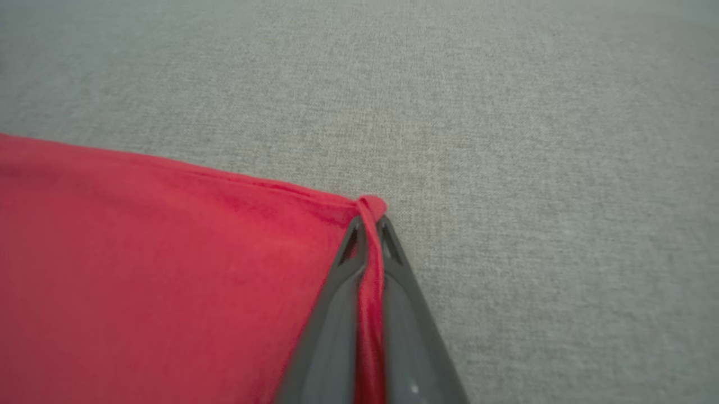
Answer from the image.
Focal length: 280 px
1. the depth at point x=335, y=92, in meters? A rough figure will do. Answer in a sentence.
From where the picture was taken, point x=335, y=92 is about 0.14 meters away.
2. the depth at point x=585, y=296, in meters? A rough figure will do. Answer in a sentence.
From where the picture was taken, point x=585, y=296 is about 0.09 meters away.
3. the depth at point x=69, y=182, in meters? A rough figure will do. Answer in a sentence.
From where the picture was taken, point x=69, y=182 is about 0.11 meters away.
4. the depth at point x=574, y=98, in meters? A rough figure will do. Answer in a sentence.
From where the picture was taken, point x=574, y=98 is about 0.14 meters away.
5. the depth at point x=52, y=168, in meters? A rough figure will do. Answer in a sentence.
From where the picture was taken, point x=52, y=168 is about 0.11 meters away.
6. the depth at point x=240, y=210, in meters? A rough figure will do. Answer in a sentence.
From where the picture was taken, point x=240, y=210 is about 0.10 meters away.
